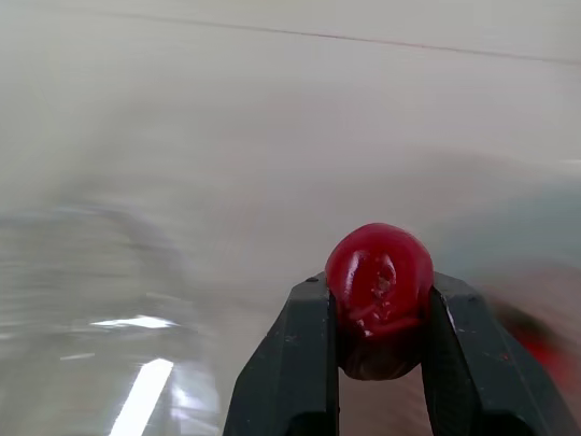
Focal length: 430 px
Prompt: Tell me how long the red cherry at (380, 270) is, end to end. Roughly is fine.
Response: approximately 0.03 m

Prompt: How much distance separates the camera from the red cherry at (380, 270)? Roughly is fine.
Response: approximately 0.08 m

